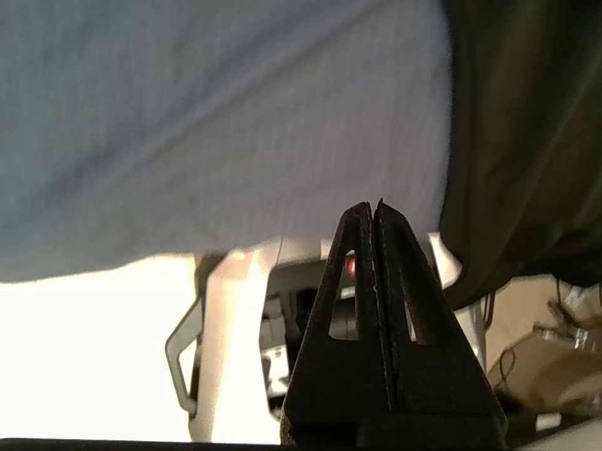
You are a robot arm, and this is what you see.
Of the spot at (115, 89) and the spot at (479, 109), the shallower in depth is the spot at (115, 89).
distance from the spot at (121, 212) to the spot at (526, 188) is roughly 0.224 m
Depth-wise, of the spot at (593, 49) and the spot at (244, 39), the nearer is the spot at (244, 39).
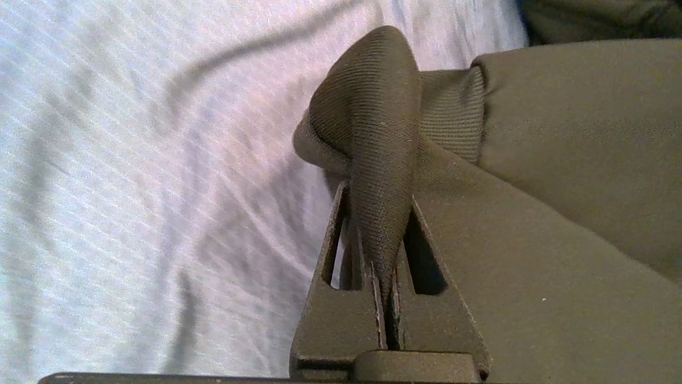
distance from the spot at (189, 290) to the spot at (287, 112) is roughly 0.110 m
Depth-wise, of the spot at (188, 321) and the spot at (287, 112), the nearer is the spot at (188, 321).
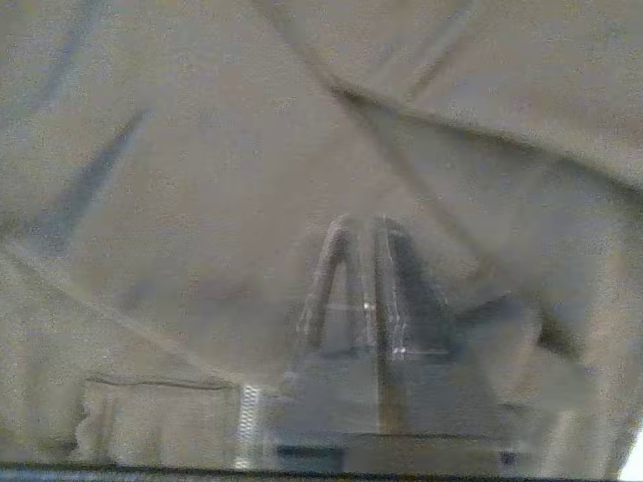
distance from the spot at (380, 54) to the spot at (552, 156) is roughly 0.105 m
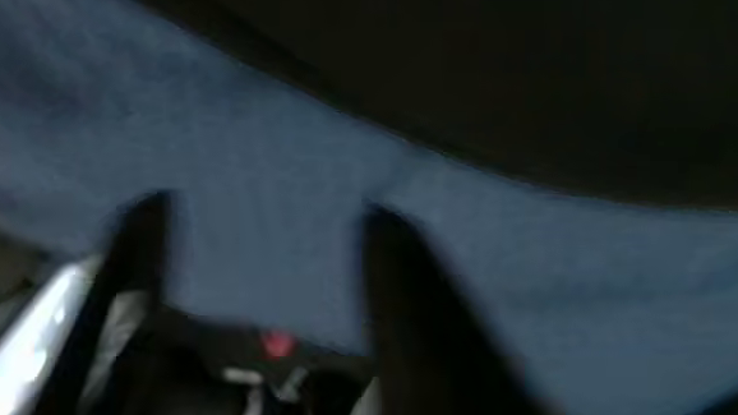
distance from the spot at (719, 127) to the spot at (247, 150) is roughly 0.128 m
